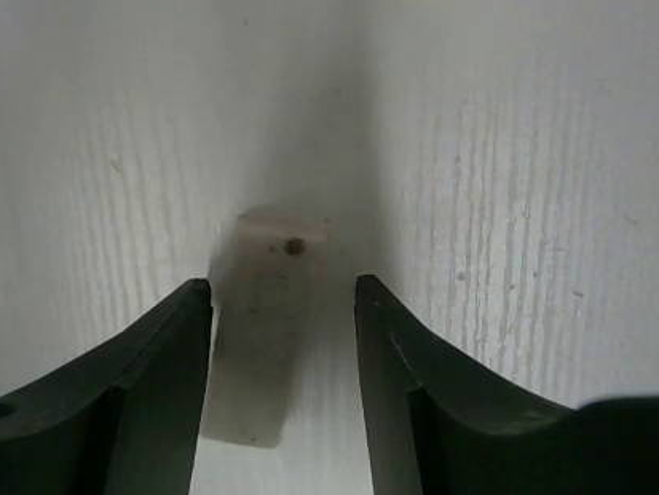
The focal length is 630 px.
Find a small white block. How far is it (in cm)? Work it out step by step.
Location: (267, 332)
Endpoints: (224, 441), (281, 213)
Size in the image = √((281 − 224)² + (441 − 213)²) = 235 px
True size ≈ 5.6 cm
Distance from the camera = focal length × true size ÷ size in the image = 630 × 5.6 ÷ 235 = 15.0 cm
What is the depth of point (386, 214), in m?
0.15
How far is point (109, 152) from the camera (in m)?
0.15
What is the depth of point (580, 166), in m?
0.14
